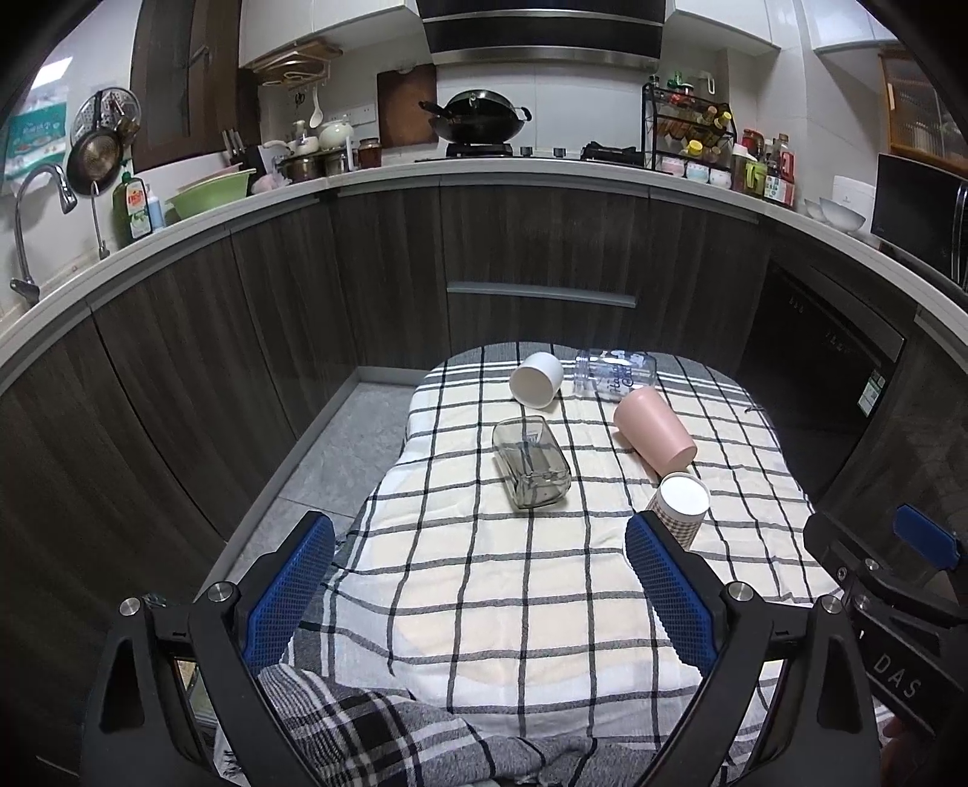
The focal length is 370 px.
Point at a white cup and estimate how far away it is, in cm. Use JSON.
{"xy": [536, 381], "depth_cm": 51.6}
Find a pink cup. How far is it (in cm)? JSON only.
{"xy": [647, 422], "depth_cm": 42.9}
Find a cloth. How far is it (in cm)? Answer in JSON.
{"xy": [512, 621], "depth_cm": 29.4}
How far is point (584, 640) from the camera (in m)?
0.274
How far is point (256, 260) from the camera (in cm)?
77.1
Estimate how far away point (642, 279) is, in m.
0.986
